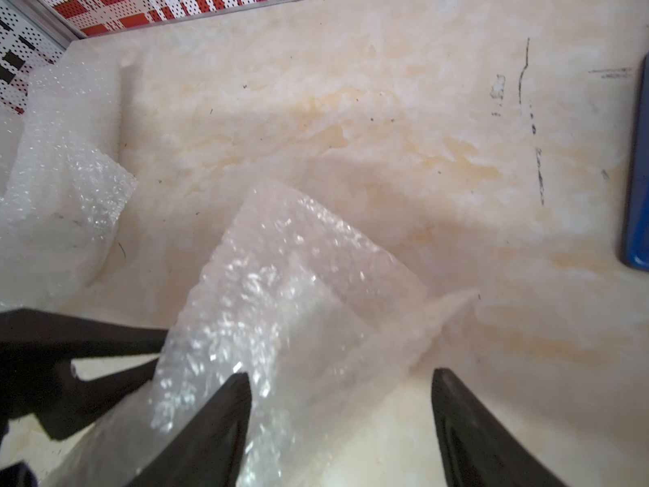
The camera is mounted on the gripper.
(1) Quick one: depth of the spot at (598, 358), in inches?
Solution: around 5.5 inches
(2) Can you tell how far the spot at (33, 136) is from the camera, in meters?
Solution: around 0.299 meters
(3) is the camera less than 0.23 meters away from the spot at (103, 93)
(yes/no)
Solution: no
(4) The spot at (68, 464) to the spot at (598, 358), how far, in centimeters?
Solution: around 25.6 centimeters
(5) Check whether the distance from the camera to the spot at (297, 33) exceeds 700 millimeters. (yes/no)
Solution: no
